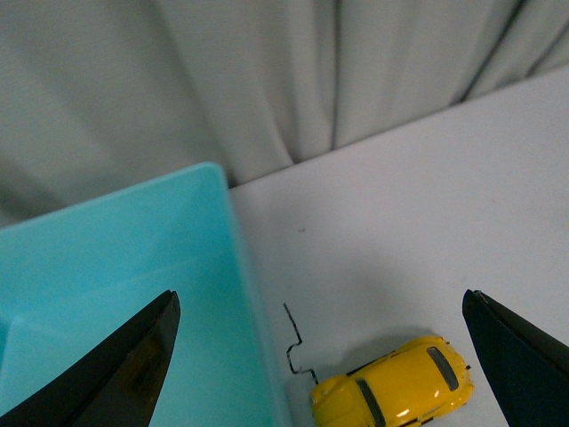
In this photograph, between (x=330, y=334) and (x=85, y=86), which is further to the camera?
(x=330, y=334)

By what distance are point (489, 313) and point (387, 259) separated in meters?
0.212

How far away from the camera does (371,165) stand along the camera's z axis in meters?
0.355

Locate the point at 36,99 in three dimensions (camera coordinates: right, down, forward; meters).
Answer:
(-0.155, -0.075, 0.220)

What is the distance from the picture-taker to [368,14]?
0.246m

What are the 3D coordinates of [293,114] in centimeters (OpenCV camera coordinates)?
(0.8, -9.1, 30.9)

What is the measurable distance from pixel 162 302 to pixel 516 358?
86 mm

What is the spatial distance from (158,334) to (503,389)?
0.278 feet

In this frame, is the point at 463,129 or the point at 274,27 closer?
the point at 274,27

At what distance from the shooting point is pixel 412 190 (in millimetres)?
332

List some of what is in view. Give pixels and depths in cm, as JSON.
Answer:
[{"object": "yellow beetle toy", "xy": [393, 395], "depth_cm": 20.5}]

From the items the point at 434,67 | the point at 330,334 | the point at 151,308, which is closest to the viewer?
the point at 151,308

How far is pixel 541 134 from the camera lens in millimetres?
346

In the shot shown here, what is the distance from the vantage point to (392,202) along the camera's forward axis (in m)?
0.328

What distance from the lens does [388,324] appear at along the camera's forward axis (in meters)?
0.268

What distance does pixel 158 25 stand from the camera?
0.710ft

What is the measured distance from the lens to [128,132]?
26.4 cm

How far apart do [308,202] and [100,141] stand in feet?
0.599
